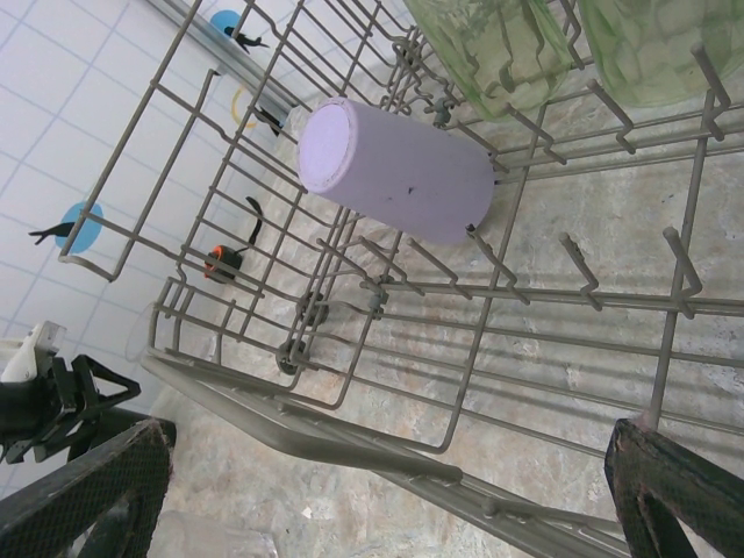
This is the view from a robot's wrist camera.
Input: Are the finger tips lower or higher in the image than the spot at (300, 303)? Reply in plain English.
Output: The finger tips are lower in the image.
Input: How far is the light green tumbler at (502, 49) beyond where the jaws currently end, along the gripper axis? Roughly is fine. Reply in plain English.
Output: Ignoring sideways offset, the light green tumbler at (502, 49) is ahead of the fingertips along the gripper's axis by 11 inches.
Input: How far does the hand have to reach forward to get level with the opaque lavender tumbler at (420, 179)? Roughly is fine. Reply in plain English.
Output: Ignoring sideways offset, the opaque lavender tumbler at (420, 179) is ahead of the fingertips along the gripper's axis by 9 inches.
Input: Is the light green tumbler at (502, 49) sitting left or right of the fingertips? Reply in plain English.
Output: From the hand's current position, the light green tumbler at (502, 49) is to the right.
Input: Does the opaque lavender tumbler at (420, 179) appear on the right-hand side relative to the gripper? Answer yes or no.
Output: Yes.
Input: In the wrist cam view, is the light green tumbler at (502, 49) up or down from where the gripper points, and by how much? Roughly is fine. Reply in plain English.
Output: In the gripper's frame, the light green tumbler at (502, 49) sits relative to its pointing line, up or down, at 3 inches up.
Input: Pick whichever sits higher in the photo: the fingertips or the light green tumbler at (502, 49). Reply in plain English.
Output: The light green tumbler at (502, 49) is higher in the photo.
